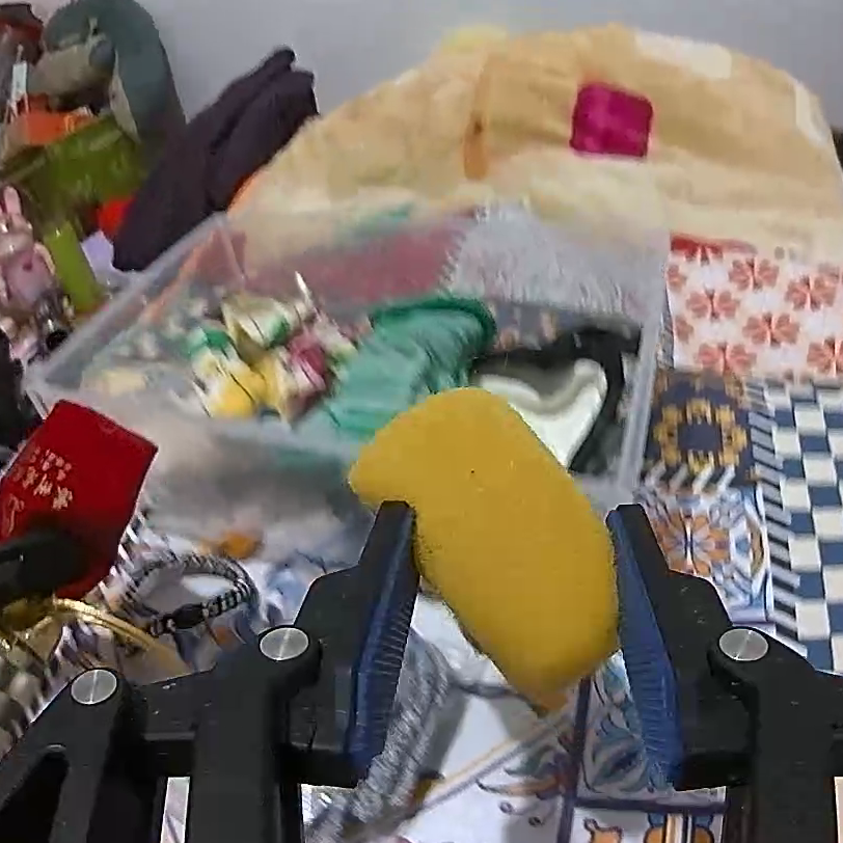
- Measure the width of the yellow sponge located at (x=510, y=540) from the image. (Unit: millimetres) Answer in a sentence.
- That'd be about 33 mm.
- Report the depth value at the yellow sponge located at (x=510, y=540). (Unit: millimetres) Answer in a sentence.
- That's 117 mm.
